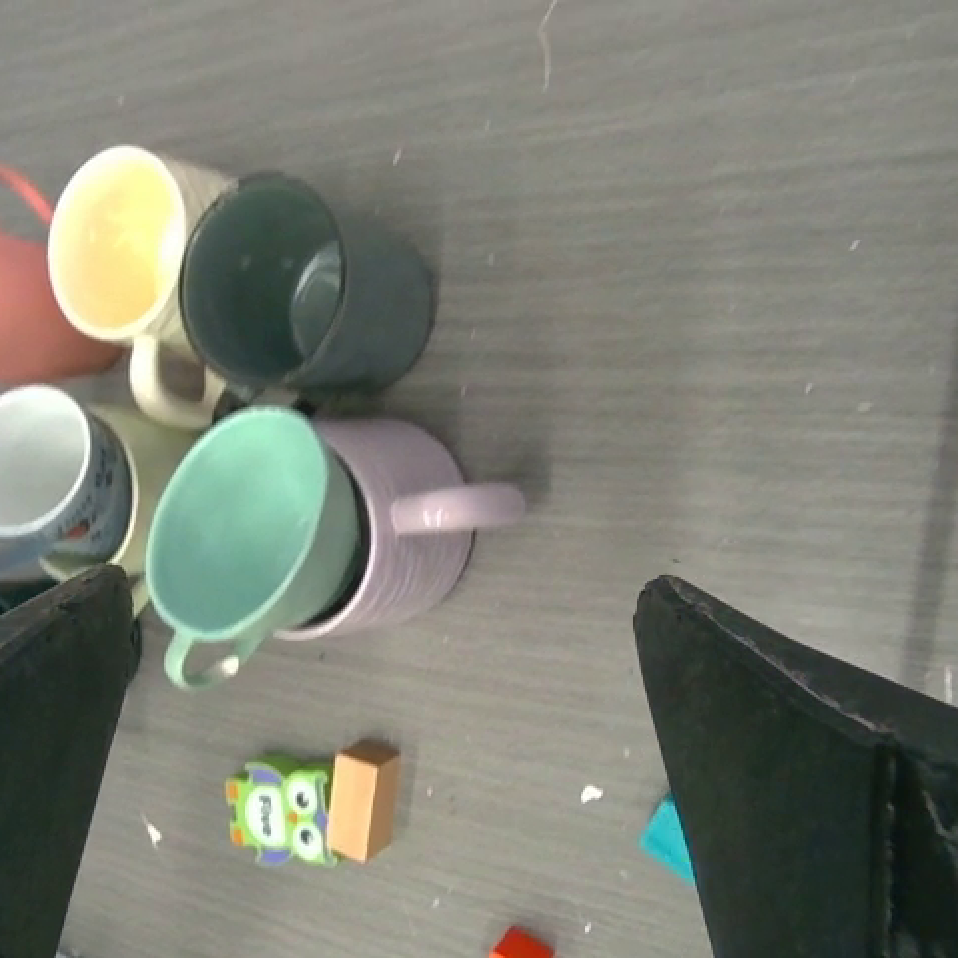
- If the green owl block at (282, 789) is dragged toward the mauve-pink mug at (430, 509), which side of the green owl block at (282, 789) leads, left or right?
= right
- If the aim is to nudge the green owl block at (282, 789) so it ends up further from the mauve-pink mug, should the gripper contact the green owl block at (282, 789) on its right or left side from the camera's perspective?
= right
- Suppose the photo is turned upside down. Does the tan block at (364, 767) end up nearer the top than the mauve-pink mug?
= yes
